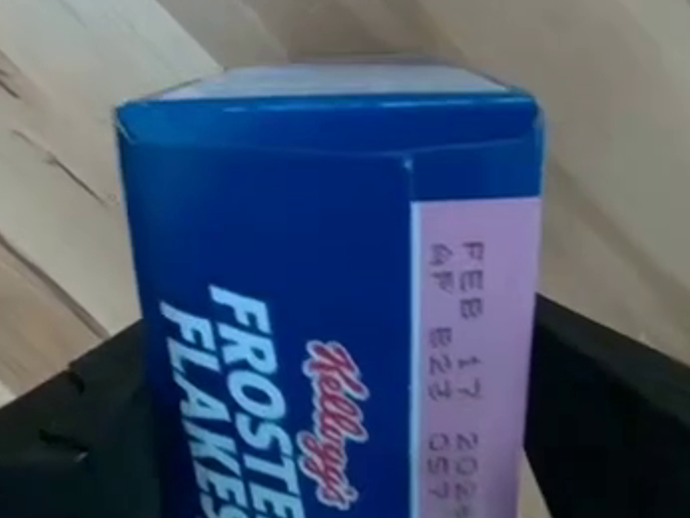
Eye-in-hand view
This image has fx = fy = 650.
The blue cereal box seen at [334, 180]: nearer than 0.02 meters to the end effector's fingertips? no
